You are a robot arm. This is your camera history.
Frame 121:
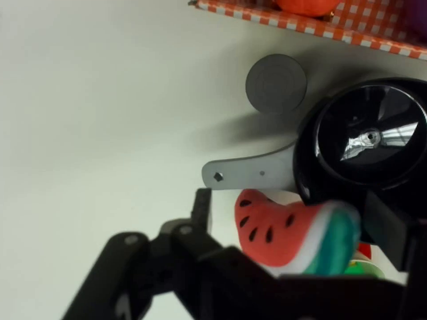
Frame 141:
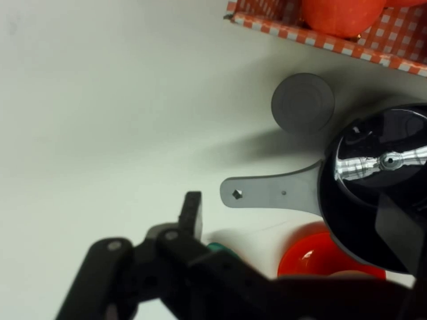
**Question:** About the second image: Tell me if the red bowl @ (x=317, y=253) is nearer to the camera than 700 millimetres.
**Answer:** yes

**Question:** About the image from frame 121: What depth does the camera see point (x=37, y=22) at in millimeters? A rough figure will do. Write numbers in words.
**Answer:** three hundred nineteen millimetres

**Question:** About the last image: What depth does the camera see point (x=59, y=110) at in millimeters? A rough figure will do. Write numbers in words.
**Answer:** three hundred thirty-two millimetres

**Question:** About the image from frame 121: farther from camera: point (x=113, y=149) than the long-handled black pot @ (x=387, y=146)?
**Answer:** yes

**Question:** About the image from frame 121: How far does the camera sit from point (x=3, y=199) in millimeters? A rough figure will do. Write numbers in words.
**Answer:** three hundred eighty-four millimetres

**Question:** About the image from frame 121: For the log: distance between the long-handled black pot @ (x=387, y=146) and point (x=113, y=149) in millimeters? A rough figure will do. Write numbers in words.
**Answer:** two hundred fifty-nine millimetres

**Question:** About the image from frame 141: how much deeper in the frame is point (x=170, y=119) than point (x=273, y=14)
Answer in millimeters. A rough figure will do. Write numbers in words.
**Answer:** sixty-one millimetres

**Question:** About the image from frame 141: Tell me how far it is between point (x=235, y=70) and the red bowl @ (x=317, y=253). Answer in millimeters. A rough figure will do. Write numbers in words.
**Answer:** one hundred eighty-three millimetres

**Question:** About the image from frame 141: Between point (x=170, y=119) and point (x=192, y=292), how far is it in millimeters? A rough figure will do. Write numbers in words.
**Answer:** two hundred twenty-nine millimetres

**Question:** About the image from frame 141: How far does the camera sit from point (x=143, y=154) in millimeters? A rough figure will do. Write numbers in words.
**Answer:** three hundred twenty-three millimetres

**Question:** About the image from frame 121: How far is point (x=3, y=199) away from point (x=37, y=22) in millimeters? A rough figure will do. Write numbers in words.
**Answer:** two hundred two millimetres

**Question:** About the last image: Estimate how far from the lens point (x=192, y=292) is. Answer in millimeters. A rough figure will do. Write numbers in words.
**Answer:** ninety-seven millimetres

